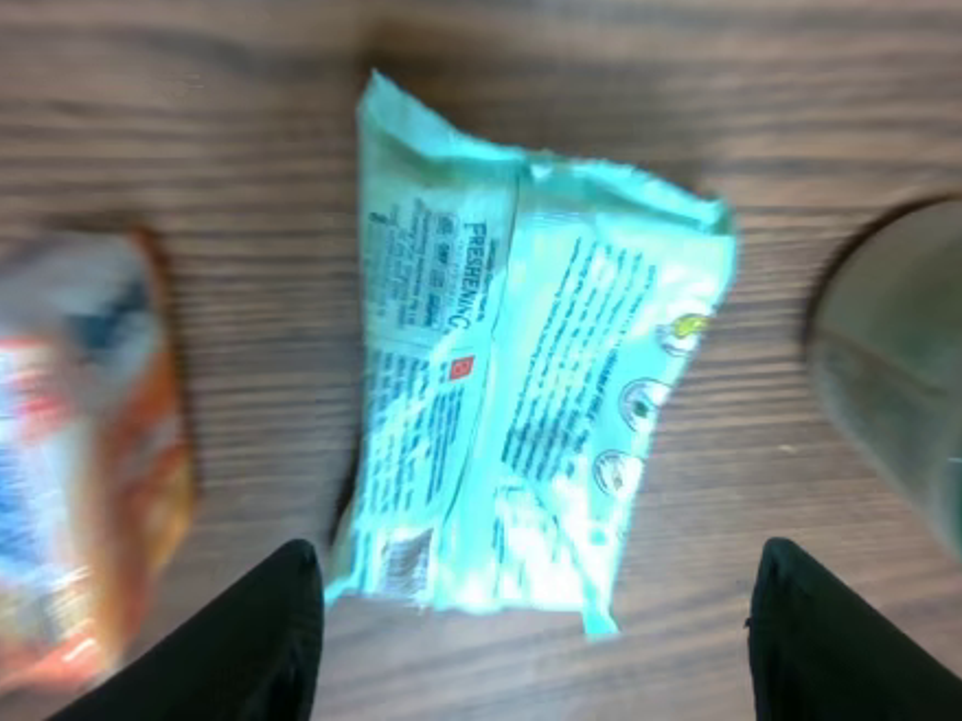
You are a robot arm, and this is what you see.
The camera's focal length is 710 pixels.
To increase the gap between the small orange packet at (27,378) and the pale green packet at (548,264) by moving only the small orange packet at (27,378), do I sweep it left or right in the image?
left
Say someone nudges the small orange packet at (27,378) straight away from the middle of the picture. Would it slide left or right?
left
In a top-to-bottom list of what's in the photo, would the pale green packet at (548,264) be placed ahead of the small orange packet at (27,378)?
yes
